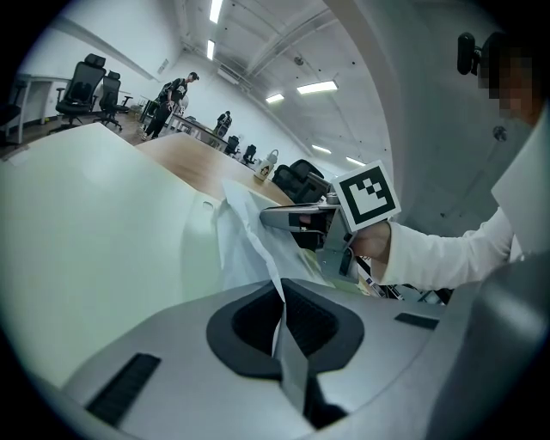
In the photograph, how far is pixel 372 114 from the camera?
245.9 cm

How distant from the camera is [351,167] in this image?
196.16 inches

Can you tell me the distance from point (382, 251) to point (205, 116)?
638.9cm

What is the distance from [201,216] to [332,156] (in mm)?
6470

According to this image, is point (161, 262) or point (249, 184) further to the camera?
point (249, 184)

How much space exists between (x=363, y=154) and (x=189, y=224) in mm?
6195

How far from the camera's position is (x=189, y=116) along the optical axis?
3714 mm

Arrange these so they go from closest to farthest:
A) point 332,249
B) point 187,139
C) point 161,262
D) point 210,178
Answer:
point 161,262, point 332,249, point 210,178, point 187,139

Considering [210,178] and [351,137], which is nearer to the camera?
[210,178]

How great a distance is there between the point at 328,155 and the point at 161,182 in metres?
6.52

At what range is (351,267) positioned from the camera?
168mm

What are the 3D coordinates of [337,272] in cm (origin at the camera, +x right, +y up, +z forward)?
(8.7, -7.8, 16.7)

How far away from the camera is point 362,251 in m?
0.16

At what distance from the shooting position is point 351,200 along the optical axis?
0.12 meters

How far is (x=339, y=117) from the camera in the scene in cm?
345.1

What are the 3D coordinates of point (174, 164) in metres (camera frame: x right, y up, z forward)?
(-0.253, 0.133, 0.260)

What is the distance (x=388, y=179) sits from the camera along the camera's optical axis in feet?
0.35
